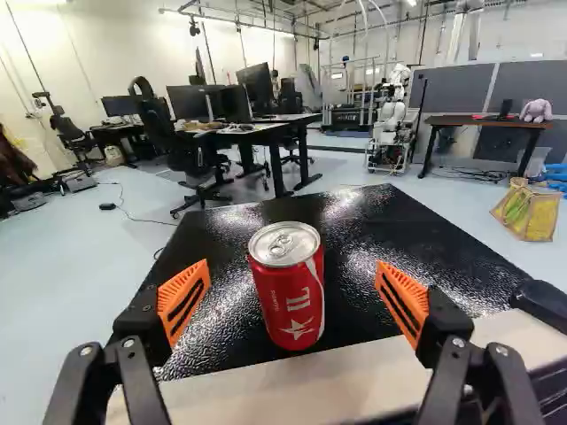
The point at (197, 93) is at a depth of 234.3 cm.
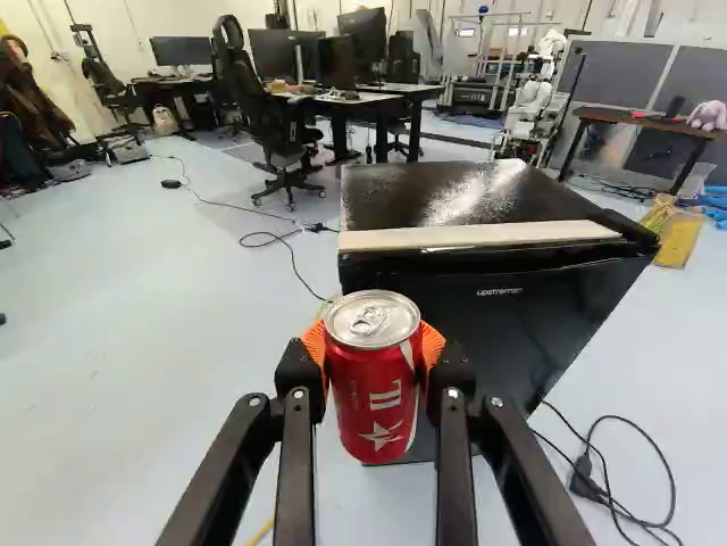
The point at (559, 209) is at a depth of 48.6 cm.
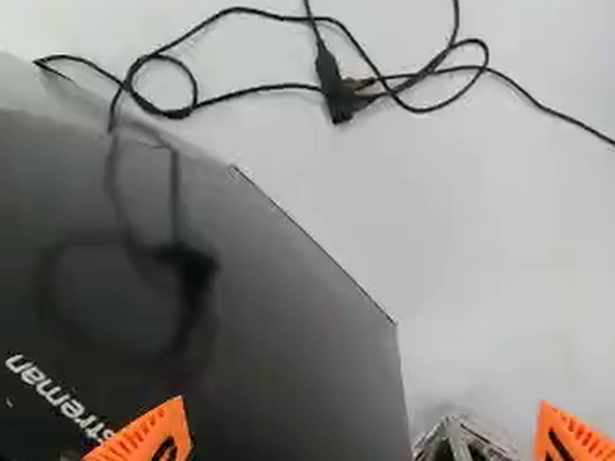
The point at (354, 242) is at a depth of 91.5 cm.
